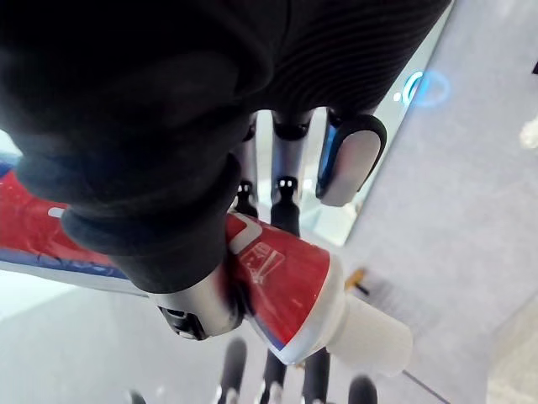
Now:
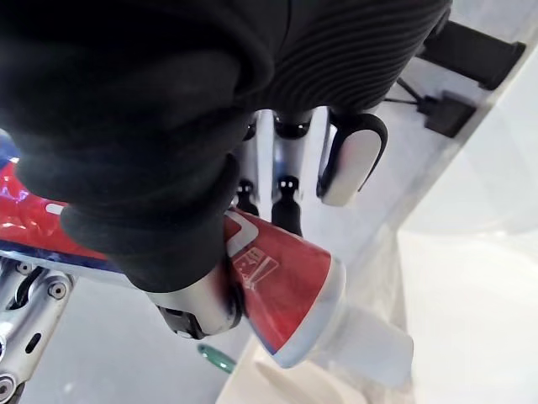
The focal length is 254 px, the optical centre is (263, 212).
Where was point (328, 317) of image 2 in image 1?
moved
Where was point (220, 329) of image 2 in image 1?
on the gripper
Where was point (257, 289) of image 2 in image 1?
moved
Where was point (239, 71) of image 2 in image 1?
on the gripper
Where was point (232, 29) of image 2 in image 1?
on the gripper
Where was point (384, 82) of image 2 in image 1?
on the gripper
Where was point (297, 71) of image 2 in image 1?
on the gripper
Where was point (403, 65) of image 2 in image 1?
on the gripper
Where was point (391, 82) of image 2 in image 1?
on the gripper
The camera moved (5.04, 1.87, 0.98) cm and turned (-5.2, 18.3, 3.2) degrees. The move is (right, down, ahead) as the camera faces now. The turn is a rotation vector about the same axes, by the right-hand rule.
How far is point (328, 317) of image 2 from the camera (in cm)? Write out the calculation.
Match in image 1: it moved, so can't triangulate
Estimated depth ≈ 7.5 cm
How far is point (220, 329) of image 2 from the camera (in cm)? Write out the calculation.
Match in image 1: it moves with the camera, so can't triangulate
Estimated depth ≈ 9.4 cm
